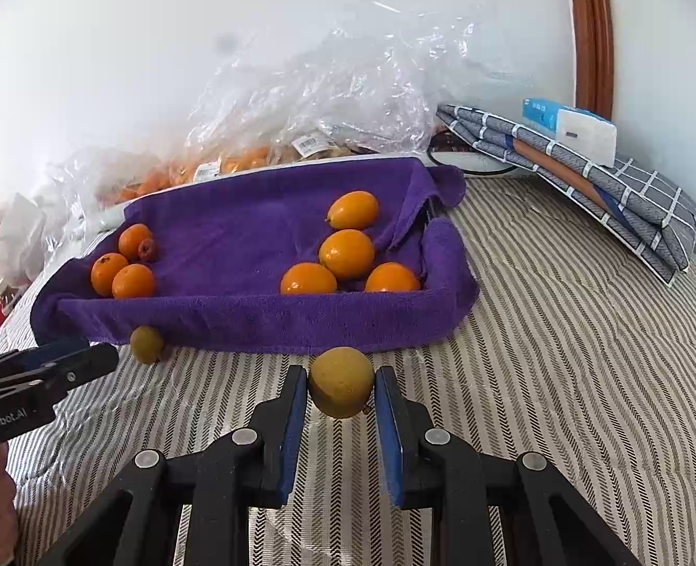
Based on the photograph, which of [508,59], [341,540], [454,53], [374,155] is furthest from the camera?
[508,59]

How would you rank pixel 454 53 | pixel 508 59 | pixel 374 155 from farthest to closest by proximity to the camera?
pixel 508 59, pixel 374 155, pixel 454 53

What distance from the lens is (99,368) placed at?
0.463 feet

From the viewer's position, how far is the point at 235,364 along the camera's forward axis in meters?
0.179

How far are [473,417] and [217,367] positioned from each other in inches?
5.73

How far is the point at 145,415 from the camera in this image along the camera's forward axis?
0.506ft

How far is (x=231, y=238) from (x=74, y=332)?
0.177 m

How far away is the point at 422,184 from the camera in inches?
9.94

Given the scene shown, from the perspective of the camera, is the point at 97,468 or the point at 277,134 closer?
the point at 97,468

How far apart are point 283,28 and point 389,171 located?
0.305m

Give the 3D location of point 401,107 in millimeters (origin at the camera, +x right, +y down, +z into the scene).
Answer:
(62, -201, 329)

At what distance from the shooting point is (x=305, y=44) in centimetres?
37.7

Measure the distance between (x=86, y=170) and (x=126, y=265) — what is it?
22.1 centimetres

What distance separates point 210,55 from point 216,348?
1.504 feet

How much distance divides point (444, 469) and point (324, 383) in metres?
0.056

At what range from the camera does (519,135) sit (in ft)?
0.863

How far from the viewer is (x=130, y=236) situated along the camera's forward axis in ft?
0.917

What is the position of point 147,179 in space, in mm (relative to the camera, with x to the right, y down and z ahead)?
(-331, -174, 441)

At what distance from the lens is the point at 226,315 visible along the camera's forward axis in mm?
171

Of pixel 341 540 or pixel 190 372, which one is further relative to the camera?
pixel 190 372

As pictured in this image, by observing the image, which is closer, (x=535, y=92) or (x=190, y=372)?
(x=190, y=372)

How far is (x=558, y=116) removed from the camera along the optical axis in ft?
0.886

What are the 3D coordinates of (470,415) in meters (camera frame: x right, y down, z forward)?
(0.059, 0.062, 0.136)
